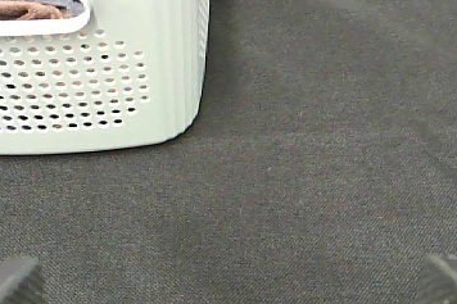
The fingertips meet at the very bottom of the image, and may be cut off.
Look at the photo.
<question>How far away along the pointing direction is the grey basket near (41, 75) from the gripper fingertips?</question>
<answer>about 0.283 meters</answer>
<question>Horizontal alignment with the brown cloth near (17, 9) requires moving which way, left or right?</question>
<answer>left</answer>
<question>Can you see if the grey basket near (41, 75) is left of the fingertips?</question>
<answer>yep</answer>
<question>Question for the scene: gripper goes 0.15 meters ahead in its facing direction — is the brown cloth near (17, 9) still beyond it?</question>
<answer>yep</answer>
